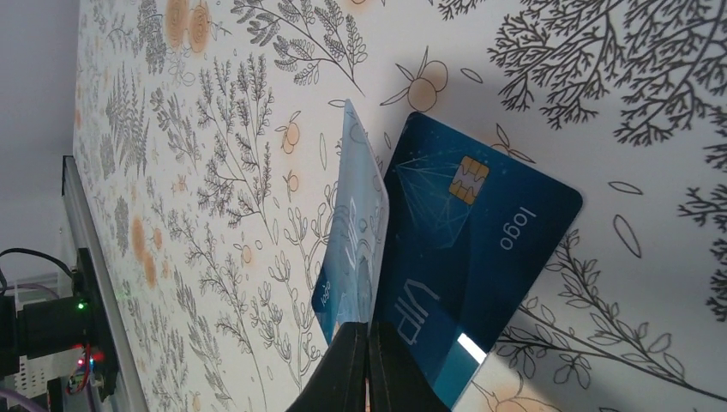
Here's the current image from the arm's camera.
(1) Determine whether point x=455, y=75 is positioned at a distance of less than 13 cm from the camera.
a. No b. Yes
Solution: b.
(2) Determine whether point x=251, y=114 is positioned at a distance of less than 31 cm from the camera.
a. Yes b. No
Solution: a.
(3) Determine whether point x=683, y=163 is positioned at a distance of less than 5 cm from the camera.
a. No b. Yes
Solution: a.
(4) Determine whether point x=182, y=372 is positioned at a distance of less than 60 cm from the camera.
a. Yes b. No
Solution: a.
(5) Determine whether point x=169, y=379 is positioned at a distance of less than 40 cm from the camera.
a. No b. Yes
Solution: b.
